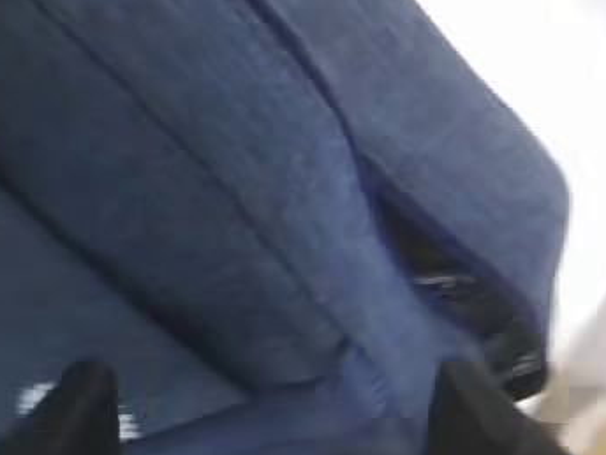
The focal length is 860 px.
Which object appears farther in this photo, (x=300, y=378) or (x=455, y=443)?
(x=300, y=378)

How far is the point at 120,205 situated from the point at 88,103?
0.077ft

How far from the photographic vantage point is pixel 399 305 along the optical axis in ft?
0.634

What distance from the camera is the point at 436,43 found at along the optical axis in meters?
0.227

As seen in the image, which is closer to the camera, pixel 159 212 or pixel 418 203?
pixel 159 212

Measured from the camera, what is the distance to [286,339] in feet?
0.581

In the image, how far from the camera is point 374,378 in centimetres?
17.7

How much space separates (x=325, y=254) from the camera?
0.564ft

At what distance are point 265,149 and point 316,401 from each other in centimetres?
5.5

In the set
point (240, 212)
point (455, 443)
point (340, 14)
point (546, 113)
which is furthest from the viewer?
point (546, 113)

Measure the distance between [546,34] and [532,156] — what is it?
15.68 inches

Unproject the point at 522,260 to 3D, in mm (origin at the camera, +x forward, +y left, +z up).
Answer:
(228, -57, -8)

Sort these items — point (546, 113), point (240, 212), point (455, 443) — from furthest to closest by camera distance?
point (546, 113), point (240, 212), point (455, 443)

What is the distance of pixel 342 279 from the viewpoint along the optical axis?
0.174 meters

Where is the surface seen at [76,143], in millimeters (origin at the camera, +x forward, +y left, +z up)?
(160, 42, 16)

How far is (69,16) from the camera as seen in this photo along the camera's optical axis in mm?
145

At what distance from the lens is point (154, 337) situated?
0.637 ft

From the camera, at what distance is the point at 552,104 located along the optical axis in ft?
1.946

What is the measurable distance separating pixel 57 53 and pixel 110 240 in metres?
0.043

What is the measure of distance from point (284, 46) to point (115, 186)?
1.84 inches

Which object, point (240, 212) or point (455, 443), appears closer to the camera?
point (455, 443)

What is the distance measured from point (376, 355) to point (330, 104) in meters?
0.054

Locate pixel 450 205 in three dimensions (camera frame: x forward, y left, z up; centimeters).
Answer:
(21.7, -3.6, 0.6)
